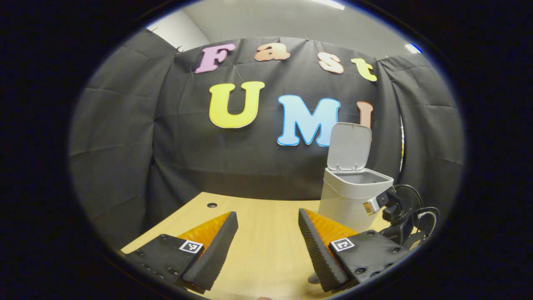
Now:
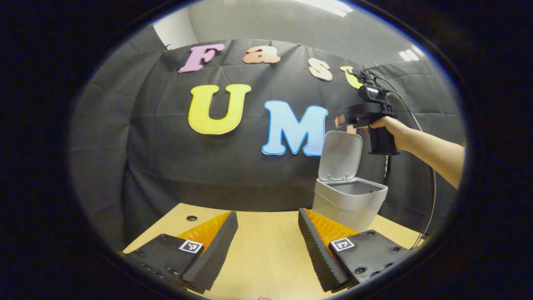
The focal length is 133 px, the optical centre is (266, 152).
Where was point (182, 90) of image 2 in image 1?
[200, 89]
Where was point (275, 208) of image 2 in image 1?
[289, 196]
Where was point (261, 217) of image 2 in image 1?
[276, 204]
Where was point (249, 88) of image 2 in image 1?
[263, 85]
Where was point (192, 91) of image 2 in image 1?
[210, 89]
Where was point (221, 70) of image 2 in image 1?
[235, 68]
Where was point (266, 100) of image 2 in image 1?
[279, 95]
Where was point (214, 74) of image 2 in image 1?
[229, 73]
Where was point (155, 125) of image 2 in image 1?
[178, 122]
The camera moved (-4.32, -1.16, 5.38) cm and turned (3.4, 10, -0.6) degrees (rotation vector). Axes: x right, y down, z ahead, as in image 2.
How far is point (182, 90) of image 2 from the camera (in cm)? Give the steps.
In image 1: (200, 89)
Lens distortion: too large to triangulate
Depth: about 57.8 cm
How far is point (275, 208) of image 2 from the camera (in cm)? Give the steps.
In image 1: (289, 196)
Lens distortion: too large to triangulate
Depth: about 70.7 cm
